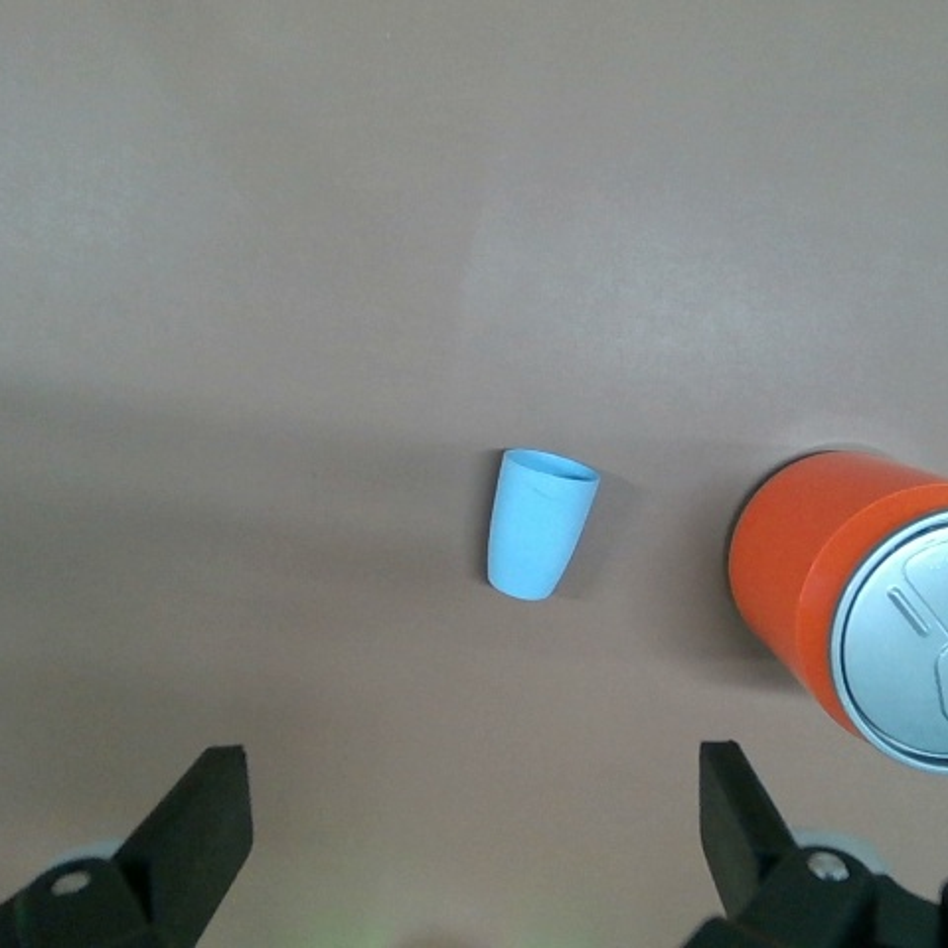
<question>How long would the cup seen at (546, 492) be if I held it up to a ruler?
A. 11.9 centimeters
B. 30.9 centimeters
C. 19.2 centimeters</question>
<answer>A. 11.9 centimeters</answer>
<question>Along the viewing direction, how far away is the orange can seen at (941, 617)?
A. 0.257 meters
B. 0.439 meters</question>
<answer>B. 0.439 meters</answer>
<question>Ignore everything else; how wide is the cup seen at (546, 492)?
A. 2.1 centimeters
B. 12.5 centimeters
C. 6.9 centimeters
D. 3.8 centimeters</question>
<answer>C. 6.9 centimeters</answer>
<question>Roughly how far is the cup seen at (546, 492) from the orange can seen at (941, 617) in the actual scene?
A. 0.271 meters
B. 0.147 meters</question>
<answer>A. 0.271 meters</answer>
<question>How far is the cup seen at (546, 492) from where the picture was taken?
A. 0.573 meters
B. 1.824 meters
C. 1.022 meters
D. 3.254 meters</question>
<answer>A. 0.573 meters</answer>
